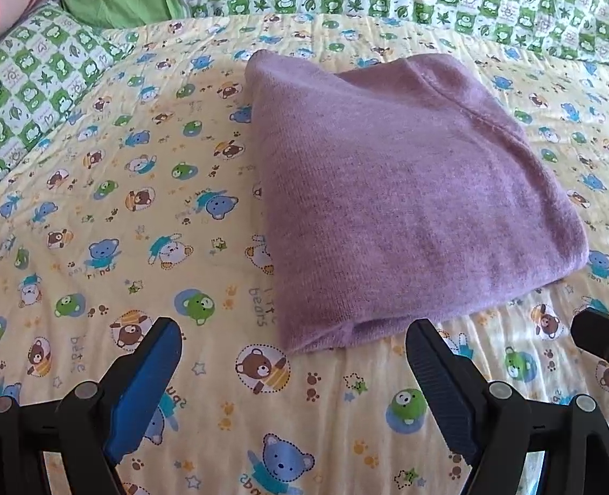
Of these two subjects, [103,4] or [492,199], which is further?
[103,4]

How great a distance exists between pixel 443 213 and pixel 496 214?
1.74 inches

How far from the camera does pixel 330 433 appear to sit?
6.27 inches

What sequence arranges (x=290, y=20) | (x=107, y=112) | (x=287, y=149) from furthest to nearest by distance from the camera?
1. (x=290, y=20)
2. (x=107, y=112)
3. (x=287, y=149)

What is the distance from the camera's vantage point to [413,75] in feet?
0.93

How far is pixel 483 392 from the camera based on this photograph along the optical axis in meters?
0.07

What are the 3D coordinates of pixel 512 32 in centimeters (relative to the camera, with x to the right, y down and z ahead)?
(39.6, -39.3, 42.7)

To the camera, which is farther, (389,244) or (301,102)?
(301,102)

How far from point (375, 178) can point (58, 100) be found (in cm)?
48.3

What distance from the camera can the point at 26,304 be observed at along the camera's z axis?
0.20m

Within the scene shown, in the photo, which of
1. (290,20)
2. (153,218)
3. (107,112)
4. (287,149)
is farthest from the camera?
(290,20)

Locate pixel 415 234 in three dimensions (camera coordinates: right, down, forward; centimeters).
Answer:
(6.3, -0.7, 18.1)

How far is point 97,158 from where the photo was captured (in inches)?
12.72

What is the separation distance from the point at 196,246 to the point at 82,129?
0.972 ft

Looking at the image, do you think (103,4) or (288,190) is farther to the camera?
(103,4)

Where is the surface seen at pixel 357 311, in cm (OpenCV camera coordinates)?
(2.5, 3.1, 15.6)

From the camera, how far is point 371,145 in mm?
208

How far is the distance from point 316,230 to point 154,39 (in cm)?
52.5

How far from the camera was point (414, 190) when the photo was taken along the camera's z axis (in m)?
0.19

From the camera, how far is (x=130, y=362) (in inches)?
3.23

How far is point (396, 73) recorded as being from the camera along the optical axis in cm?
29.7

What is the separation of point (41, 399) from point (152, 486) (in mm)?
104

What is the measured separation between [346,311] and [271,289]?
0.08 meters
